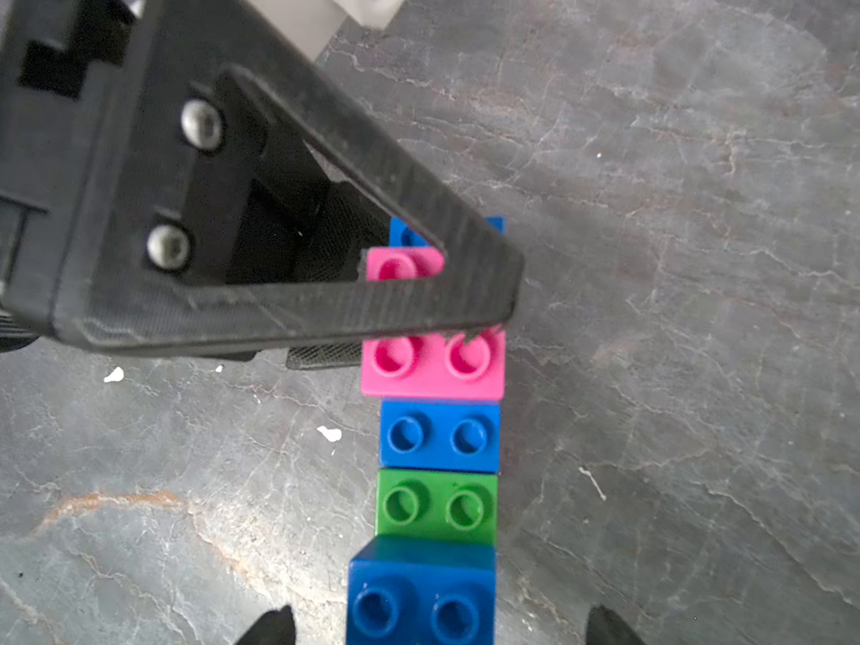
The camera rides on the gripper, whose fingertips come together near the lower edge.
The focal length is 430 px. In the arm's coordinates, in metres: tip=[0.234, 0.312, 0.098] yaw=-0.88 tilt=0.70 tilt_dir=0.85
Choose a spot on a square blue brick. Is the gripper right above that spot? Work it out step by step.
Square blue brick: at (420, 642)
Spot straight below the gripper: (443, 632)
Offset right in the picture ≈ -0.003 m
Offset up in the picture ≈ 0.001 m
Picture right, in the arm's axes = (cos(yaw), sin(yaw)) = (cos(-0.88), sin(-0.88)) = (0.637, -0.771)
Picture up, in the arm's axes = (-sin(yaw), cos(yaw)) = (0.771, 0.637)
Move = offset right · picture right + offset up · picture up = -0.003 · (0.637, -0.771) + 0.001 · (0.771, 0.637) = (-0.001, 0.003) m
New position = tip + move = (0.234, 0.312) + (-0.001, 0.003) = (0.233, 0.315) m
Distance to move = √((-0.001)² + 0.003²) = 0.003 m
Lined up (within 0.02 m)? 0.003 < 0.02, so yes
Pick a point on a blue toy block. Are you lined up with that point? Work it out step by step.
Blue toy block: at (435, 434)
Spot straight below the gripper: (443, 632)
Offset right in the picture ≈ -0.002 m
Offset up in the picture ≈ 0.040 m
Picture right, in the arm's axes = (cos(yaw), sin(yaw)) = (cos(-0.88), sin(-0.88)) = (0.637, -0.771)
Picture up, in the arm's axes = (-sin(yaw), cos(yaw)) = (0.771, 0.637)
Move = offset right · picture right + offset up · picture up = -0.002 · (0.637, -0.771) + 0.040 · (0.771, 0.637) = (0.030, 0.027) m
New position = tip + move = (0.234, 0.312) + (0.030, 0.027) = (0.264, 0.339) m
Distance to move = √(0.030² + 0.027²) = 0.040 m
Lined up (within 0.02 m)? 0.040 ≥ 0.02, so no
